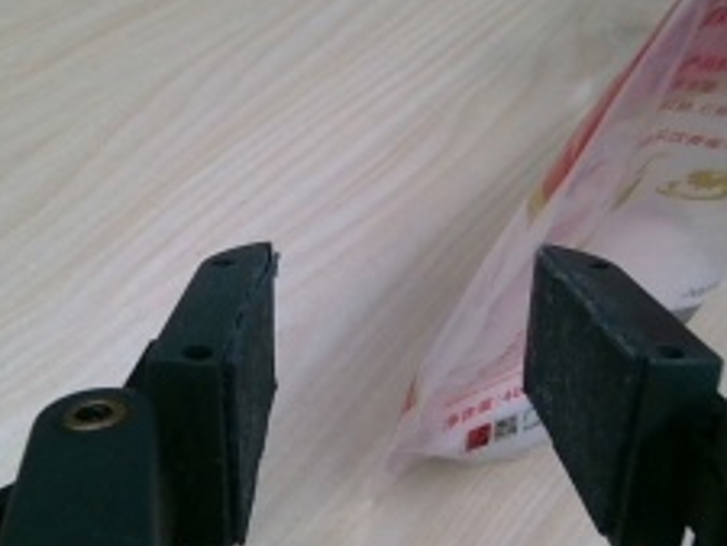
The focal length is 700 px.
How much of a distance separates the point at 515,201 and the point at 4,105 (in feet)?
0.723

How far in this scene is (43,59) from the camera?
316 mm

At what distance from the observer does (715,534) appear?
73 mm

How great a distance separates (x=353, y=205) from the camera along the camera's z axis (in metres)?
0.290

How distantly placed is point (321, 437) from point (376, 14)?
0.233 metres

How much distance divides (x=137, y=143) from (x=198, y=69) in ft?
0.176

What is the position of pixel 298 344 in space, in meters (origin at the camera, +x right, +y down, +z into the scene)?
(-0.023, 0.025, 0.248)

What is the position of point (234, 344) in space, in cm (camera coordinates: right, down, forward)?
(-1.5, 0.9, 8.4)

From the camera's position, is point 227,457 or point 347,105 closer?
point 227,457

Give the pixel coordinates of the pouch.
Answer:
[709,124]

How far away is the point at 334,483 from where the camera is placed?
221 millimetres

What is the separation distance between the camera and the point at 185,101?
0.312 meters

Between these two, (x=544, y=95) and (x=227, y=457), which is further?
(x=544, y=95)

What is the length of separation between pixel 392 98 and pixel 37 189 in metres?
0.159

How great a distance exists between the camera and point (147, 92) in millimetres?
312

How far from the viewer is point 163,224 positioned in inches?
10.68

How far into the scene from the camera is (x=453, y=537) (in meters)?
0.215

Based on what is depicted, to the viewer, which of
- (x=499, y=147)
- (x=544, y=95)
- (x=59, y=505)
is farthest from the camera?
(x=544, y=95)
